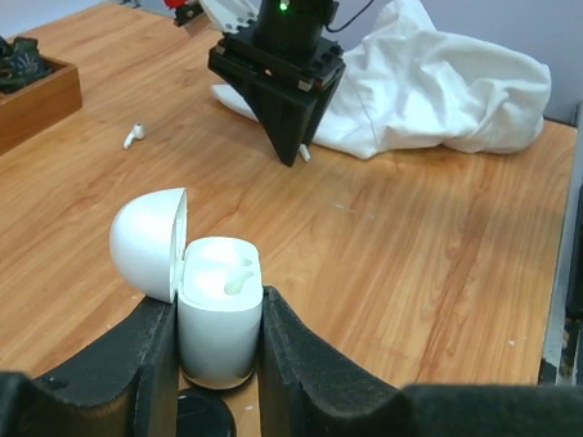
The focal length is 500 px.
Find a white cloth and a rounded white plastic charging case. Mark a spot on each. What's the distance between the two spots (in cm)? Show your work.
White cloth: pixel (421, 85), depth ~ 50.9 cm
Rounded white plastic charging case: pixel (215, 276), depth ~ 12.4 cm
Offset in the image plane ~ 26.0 cm
Depth offset = 50.9 - 12.4 = 38.5 cm
Straight-line distance = sqrt(offset in the image plane**2 + depth offset**2) = sqrt(26.0**2 + 38.5**2) = 46.5 cm
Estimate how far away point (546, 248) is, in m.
0.414
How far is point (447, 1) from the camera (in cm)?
65.1
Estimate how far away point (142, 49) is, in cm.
68.5
